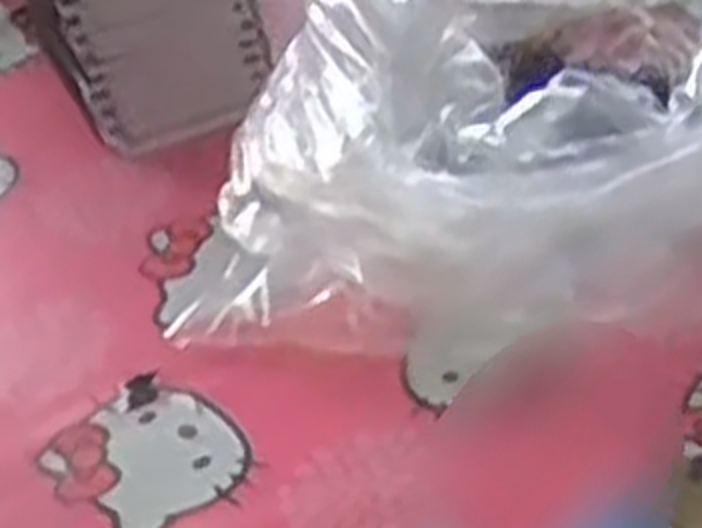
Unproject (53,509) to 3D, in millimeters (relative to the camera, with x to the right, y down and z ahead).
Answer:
(-121, 100, 641)

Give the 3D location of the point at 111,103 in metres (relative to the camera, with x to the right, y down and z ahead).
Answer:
(-0.120, -0.081, 0.803)

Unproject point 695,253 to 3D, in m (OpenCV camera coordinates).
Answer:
(0.153, -0.005, 0.685)

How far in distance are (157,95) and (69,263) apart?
0.342 ft

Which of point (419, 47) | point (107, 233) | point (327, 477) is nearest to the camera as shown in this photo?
point (327, 477)

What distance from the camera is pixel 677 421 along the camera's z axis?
2.058 feet

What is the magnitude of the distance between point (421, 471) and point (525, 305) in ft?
0.281

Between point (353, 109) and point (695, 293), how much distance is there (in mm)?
173

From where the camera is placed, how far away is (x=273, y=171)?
670mm

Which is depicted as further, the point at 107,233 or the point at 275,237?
the point at 107,233

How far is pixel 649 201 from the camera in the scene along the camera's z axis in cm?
66.6

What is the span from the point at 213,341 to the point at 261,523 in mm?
105

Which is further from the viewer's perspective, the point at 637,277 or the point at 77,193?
the point at 77,193

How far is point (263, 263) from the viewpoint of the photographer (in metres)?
0.691

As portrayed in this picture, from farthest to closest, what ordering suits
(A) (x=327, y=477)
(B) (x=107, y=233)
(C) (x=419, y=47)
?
(B) (x=107, y=233) → (C) (x=419, y=47) → (A) (x=327, y=477)

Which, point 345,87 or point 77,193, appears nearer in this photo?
point 345,87

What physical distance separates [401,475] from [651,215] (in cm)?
16.0

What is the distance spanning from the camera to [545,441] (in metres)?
0.634

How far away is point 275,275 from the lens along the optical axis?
2.250 feet

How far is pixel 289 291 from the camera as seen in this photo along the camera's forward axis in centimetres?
68.1

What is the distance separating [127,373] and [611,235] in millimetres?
221

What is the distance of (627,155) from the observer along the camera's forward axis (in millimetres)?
663

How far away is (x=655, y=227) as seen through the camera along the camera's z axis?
2.212ft
